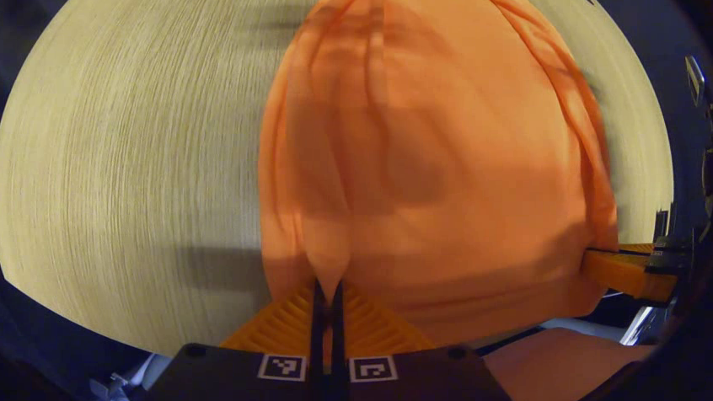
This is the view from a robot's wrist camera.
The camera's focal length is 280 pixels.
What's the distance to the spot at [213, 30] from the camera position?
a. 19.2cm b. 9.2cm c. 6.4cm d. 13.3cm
d
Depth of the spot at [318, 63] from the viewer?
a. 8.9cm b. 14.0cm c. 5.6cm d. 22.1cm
b
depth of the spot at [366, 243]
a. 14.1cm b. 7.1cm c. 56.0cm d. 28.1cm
a
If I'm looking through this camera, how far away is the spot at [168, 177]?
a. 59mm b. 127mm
b
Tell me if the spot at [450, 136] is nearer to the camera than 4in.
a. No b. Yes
a
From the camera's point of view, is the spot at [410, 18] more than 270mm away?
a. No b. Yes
a
